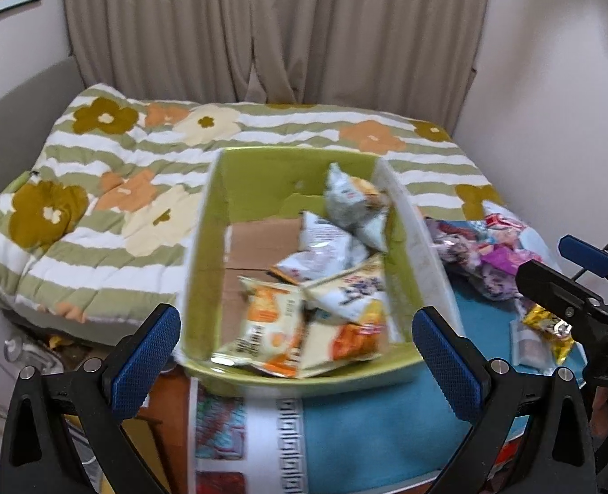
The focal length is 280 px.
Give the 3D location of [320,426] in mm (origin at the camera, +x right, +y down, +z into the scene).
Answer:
(20, 200, 258)

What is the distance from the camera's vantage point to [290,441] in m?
0.244

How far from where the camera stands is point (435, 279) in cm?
26.5

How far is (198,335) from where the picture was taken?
0.237 meters

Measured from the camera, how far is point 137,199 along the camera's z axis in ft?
2.261

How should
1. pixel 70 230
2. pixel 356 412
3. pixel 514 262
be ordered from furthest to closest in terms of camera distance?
1. pixel 70 230
2. pixel 514 262
3. pixel 356 412

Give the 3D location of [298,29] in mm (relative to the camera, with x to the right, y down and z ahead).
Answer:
(-20, -967, 946)

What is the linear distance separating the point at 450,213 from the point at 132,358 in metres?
0.905

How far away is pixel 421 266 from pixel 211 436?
298 mm

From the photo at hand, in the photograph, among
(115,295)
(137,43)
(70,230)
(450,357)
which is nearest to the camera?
(450,357)

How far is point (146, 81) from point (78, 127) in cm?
55.8

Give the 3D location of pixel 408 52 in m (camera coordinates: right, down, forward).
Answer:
(0.542, -0.971, 1.060)

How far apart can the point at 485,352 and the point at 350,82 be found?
130.8cm

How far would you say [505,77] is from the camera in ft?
2.715

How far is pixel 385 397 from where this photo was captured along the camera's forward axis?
0.285 meters

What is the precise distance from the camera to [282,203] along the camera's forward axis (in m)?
0.432

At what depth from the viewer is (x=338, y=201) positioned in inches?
13.67

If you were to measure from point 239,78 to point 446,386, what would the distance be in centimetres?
138.0

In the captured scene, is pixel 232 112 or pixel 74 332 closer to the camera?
pixel 74 332

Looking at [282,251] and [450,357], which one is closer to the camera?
[450,357]

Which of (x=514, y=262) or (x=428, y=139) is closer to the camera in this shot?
(x=514, y=262)

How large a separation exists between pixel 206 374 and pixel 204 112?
1082mm

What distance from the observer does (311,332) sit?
27.9 centimetres
